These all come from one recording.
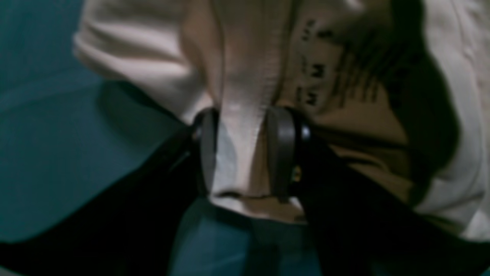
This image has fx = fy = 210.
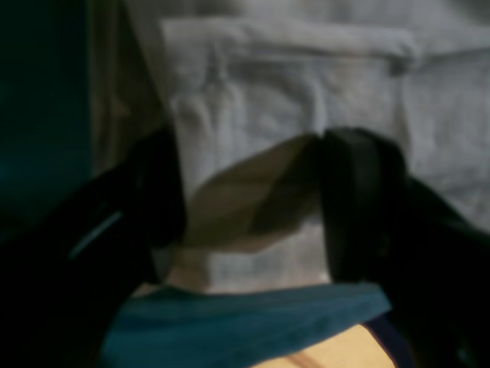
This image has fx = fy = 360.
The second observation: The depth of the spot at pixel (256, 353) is 15.6 cm.
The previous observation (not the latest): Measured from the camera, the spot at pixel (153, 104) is 12.3 cm away.
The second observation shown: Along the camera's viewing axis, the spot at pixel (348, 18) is 11.5 cm out.
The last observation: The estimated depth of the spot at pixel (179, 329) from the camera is 14.6 cm.
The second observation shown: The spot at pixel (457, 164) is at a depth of 12.7 cm.
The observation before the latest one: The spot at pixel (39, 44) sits 11.9 cm from the camera.
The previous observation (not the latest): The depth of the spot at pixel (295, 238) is 13.1 cm.
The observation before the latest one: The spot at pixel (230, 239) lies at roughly 13.4 cm from the camera.
